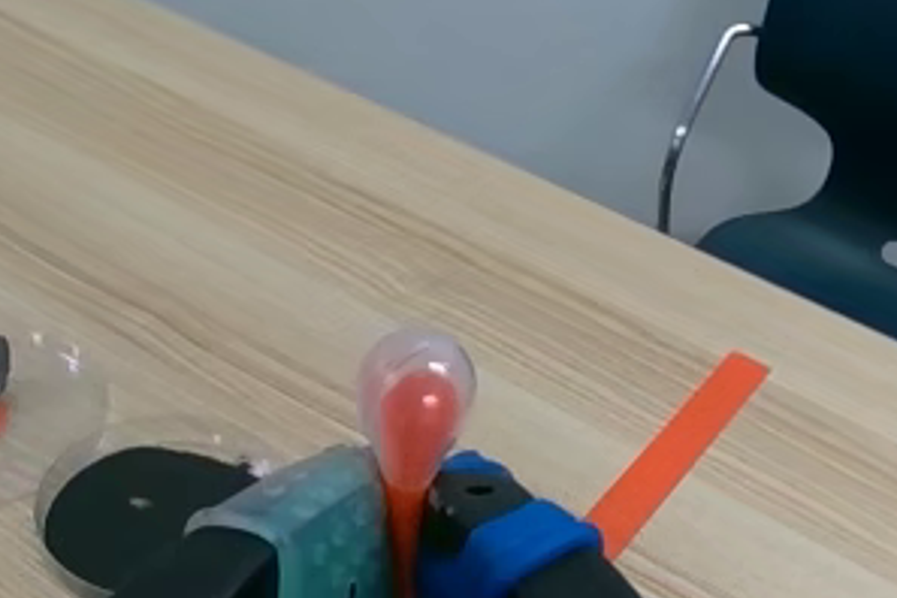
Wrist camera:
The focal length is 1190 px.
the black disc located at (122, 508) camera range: 41.6 centimetres.
